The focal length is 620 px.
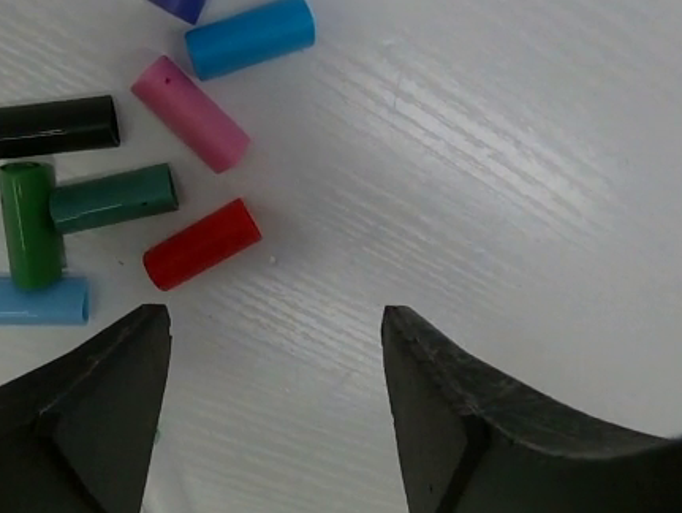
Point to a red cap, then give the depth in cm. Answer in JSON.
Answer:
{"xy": [201, 244], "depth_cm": 15.9}

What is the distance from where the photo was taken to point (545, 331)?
201 millimetres

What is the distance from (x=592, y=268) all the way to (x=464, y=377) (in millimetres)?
116

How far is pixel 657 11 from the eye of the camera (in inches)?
6.77

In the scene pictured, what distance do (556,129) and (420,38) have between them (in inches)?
1.89

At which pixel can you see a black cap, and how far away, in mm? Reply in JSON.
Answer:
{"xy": [49, 125], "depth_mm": 140}

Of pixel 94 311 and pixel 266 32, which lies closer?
pixel 266 32

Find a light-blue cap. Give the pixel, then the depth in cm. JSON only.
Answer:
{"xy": [26, 300], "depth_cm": 15.4}

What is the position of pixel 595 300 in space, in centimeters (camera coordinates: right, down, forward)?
(8.0, 1.4, 20.1)

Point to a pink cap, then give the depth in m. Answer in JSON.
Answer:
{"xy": [192, 114], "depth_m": 0.147}

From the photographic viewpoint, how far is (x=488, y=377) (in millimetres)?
98

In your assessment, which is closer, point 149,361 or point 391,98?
point 149,361

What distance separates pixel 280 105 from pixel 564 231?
94 mm

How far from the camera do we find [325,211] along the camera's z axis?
0.171 m

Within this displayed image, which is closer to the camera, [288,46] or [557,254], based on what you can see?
[288,46]

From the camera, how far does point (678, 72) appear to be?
18.0 centimetres

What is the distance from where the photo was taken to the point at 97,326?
16.8 cm

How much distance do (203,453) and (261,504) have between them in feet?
0.093

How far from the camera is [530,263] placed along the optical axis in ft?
0.627

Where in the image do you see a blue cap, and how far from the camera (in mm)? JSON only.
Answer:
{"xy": [249, 35], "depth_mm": 143}

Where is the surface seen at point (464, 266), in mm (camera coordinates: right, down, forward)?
(36, 3, 187)

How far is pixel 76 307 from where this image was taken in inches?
6.13
